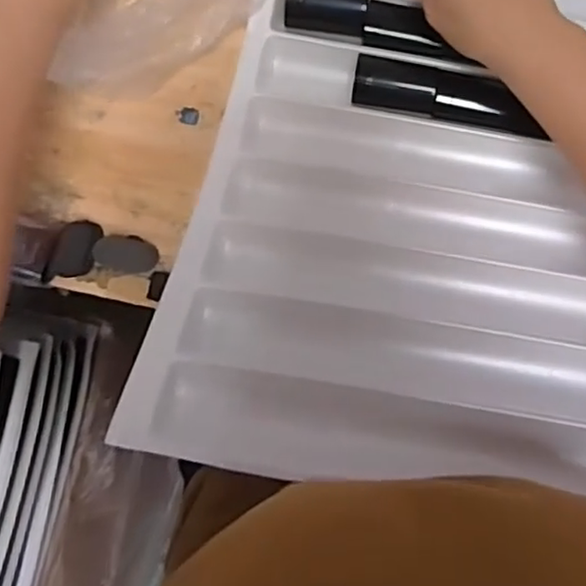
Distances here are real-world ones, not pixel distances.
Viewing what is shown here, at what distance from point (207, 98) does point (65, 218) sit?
12.5 centimetres

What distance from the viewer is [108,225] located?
457 mm

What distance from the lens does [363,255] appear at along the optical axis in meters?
0.41

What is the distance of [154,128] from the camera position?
44.6 centimetres

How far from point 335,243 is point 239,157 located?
87mm

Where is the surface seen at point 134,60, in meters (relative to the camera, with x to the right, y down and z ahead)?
(-0.101, -0.159, 0.413)

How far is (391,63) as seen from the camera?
0.40m

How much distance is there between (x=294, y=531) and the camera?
10.33 inches

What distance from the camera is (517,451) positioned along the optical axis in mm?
369

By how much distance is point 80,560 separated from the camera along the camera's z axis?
78.9 cm

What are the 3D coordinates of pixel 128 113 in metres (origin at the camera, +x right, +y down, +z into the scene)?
(-0.111, -0.133, 0.447)

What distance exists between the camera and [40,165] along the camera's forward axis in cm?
46.4

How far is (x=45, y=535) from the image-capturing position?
0.75 m

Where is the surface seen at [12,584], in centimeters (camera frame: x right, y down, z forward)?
(-25.2, 25.8, 71.9)
